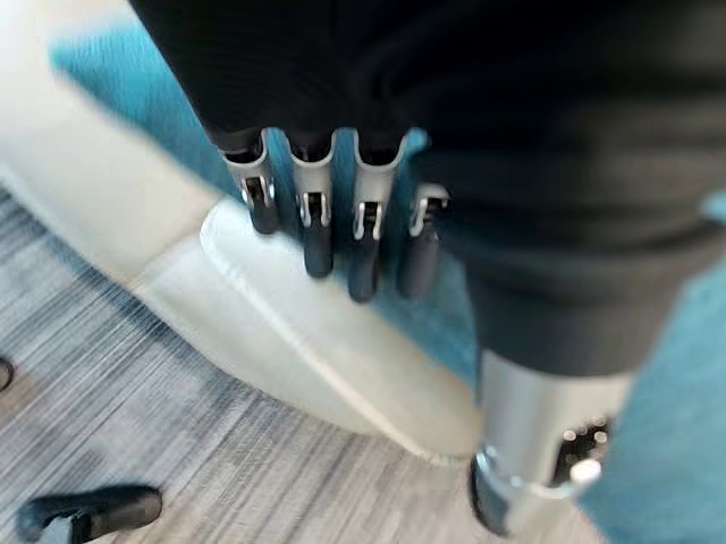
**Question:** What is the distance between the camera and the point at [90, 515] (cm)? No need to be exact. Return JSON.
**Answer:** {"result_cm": 50}

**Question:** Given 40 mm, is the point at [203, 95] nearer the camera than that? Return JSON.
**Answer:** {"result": false}

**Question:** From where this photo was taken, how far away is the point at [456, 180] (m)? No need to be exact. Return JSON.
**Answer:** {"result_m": 0.06}

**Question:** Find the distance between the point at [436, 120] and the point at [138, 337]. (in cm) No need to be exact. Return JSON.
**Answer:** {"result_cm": 63}

